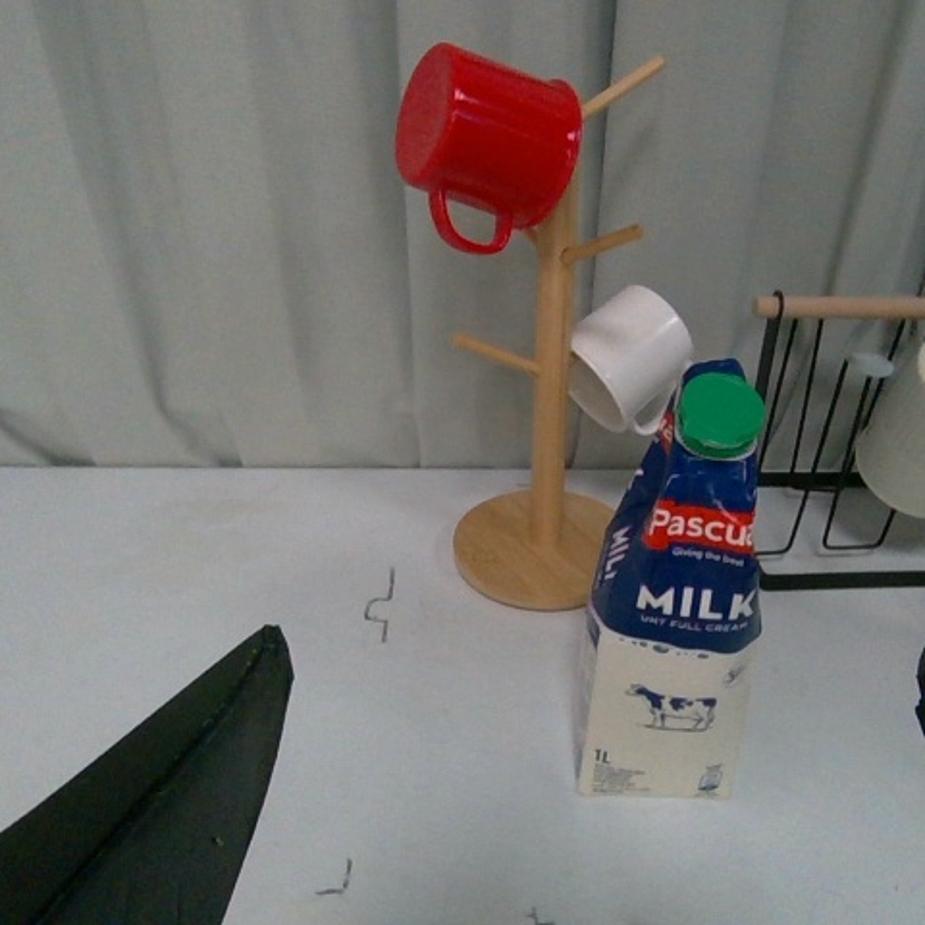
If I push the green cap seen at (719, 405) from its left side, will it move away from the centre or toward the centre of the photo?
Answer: away from the centre
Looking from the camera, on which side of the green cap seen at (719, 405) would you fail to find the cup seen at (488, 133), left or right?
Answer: right
